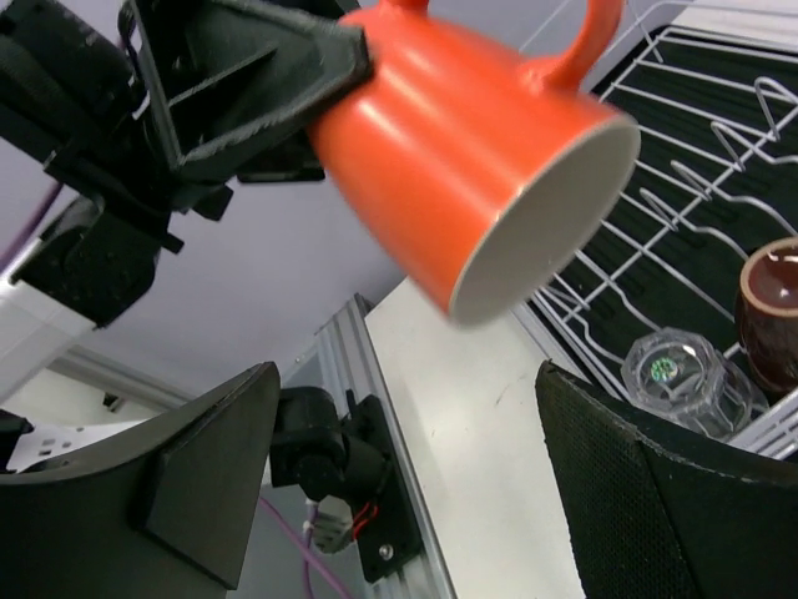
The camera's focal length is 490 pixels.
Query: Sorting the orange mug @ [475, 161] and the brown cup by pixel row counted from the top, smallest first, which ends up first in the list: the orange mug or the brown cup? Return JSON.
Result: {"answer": "the orange mug"}
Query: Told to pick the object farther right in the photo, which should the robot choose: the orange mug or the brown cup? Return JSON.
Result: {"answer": "the brown cup"}
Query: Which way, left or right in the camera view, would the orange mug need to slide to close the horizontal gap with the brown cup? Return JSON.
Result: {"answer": "right"}
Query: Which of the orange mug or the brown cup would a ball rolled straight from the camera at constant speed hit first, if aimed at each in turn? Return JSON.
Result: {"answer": "the orange mug"}
